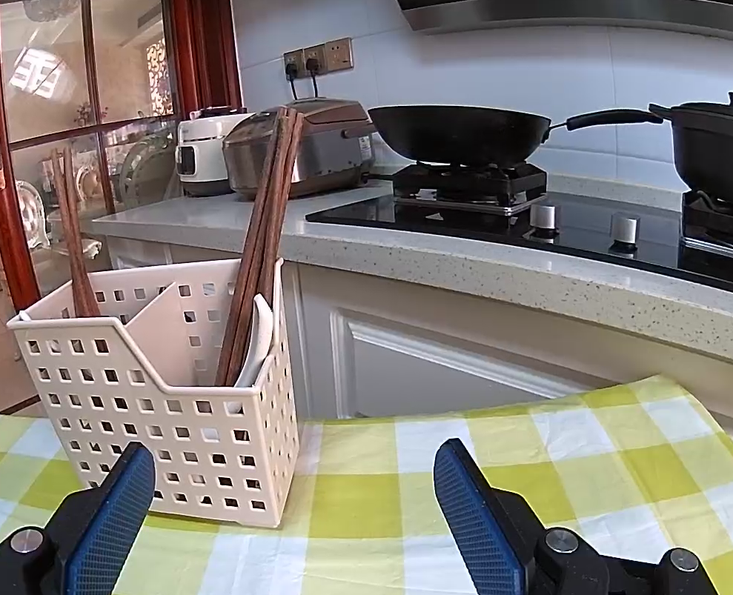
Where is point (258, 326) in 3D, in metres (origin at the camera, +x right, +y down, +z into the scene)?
(-0.057, 0.015, 0.238)

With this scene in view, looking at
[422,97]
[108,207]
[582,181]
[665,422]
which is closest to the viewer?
[665,422]

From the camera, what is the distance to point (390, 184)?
1.067 meters

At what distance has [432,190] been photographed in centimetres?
74.3

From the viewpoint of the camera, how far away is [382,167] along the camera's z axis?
115.0 centimetres

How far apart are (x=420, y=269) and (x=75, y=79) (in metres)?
1.272

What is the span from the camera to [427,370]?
567 mm

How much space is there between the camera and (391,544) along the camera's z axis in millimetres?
239

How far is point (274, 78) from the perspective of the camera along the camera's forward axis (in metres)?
1.314

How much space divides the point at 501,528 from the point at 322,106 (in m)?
0.973

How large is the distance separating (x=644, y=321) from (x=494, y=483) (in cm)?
20.5

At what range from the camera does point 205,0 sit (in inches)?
51.00

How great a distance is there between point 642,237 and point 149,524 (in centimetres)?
60.0

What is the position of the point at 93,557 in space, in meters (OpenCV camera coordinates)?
(-0.051, 0.050, 0.065)

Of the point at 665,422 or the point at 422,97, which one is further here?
the point at 422,97

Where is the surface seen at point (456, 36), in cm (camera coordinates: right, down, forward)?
(23.2, -61.4, 94.2)

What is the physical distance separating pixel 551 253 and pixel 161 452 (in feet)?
1.358

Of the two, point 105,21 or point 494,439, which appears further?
point 105,21

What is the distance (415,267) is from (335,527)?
306mm

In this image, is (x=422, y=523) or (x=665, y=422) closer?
(x=422, y=523)

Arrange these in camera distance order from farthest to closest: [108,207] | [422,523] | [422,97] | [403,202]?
[108,207] > [422,97] > [403,202] > [422,523]

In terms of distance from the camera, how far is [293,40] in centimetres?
122.1

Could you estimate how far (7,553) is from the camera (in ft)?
0.176
